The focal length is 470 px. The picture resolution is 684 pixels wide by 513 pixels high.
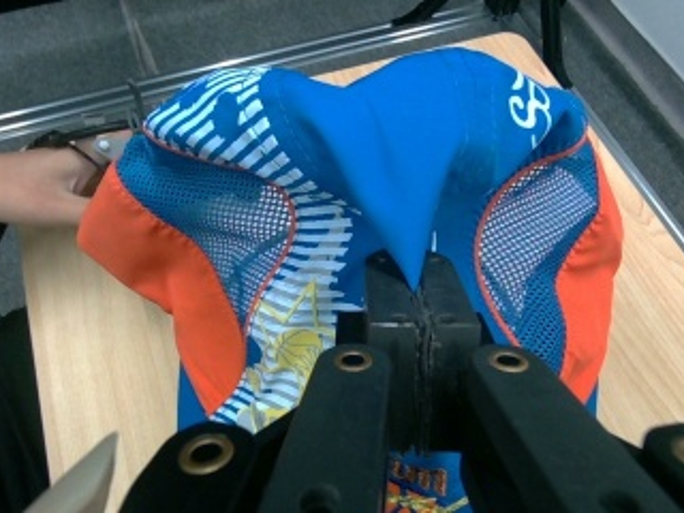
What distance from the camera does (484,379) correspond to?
67mm

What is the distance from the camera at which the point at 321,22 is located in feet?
4.932

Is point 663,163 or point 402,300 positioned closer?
point 402,300

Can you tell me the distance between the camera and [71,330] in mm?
403

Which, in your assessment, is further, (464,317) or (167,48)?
(167,48)

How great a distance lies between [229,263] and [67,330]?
0.336 meters

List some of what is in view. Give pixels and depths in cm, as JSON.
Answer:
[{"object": "cap", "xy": [394, 161], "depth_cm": 10.6}]

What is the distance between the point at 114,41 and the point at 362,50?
2.439ft

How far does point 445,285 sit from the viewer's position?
0.093m

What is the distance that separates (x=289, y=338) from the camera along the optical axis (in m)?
0.136

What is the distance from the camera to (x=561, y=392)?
0.063 m

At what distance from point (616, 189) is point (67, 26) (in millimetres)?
1594

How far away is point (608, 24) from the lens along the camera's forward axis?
142.6 cm

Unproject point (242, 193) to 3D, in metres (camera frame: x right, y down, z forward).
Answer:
(-0.026, -0.016, 0.123)

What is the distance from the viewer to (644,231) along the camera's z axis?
465 mm

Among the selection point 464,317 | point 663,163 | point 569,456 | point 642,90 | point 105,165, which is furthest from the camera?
point 642,90

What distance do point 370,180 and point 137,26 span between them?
1640 millimetres

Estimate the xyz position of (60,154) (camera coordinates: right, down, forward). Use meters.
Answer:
(-0.207, -0.075, 0.352)
